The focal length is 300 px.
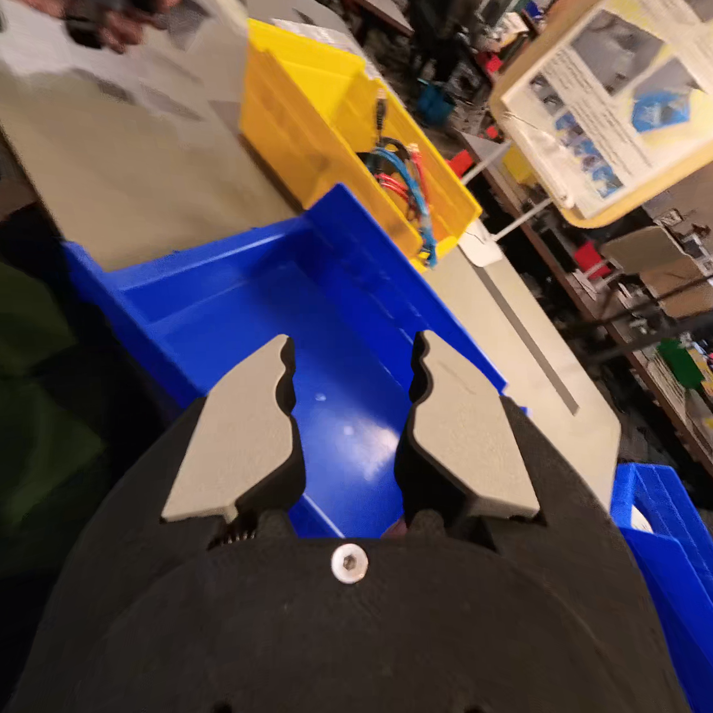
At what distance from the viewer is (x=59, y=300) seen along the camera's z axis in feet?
0.95

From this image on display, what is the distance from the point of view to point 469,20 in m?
3.01

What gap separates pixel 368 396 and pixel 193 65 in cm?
47.7

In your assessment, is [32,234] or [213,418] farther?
[32,234]

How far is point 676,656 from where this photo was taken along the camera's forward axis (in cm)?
43.8

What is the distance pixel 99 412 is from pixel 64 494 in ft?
0.22

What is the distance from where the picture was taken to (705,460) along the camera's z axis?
142.3 centimetres

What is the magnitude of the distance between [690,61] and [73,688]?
0.83 metres

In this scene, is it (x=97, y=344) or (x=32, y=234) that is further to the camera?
(x=32, y=234)

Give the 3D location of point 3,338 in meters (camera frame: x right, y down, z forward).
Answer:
(-0.297, -0.015, 0.252)

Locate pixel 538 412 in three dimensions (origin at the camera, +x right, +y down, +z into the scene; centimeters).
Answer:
(30.5, 9.4, 50.1)

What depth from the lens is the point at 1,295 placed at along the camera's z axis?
0.845 feet

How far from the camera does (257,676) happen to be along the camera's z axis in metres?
0.04

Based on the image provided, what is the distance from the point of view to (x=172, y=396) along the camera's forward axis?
19.4 cm

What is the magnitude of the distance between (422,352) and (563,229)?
7.521 ft

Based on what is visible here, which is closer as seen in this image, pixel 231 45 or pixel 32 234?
pixel 32 234

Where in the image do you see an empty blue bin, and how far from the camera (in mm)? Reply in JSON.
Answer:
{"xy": [239, 285], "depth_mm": 286}

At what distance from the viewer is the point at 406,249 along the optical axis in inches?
12.61
